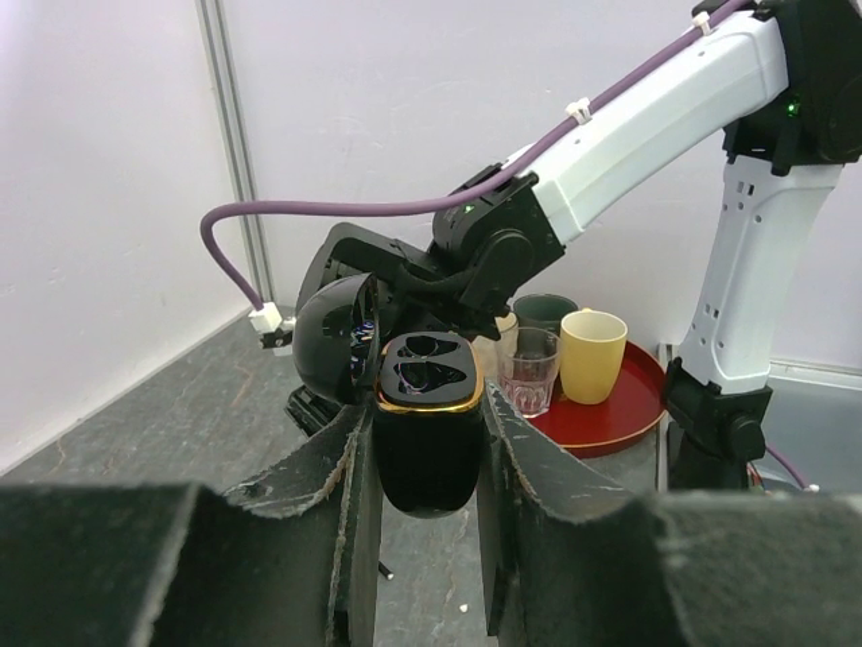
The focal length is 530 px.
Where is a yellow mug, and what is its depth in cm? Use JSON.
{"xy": [591, 353], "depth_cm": 63.8}
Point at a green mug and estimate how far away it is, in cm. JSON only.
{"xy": [547, 312], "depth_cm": 75.5}
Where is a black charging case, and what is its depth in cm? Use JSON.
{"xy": [427, 446], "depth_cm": 12.0}
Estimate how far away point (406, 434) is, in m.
0.12
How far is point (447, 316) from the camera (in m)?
0.35
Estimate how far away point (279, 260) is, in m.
1.01
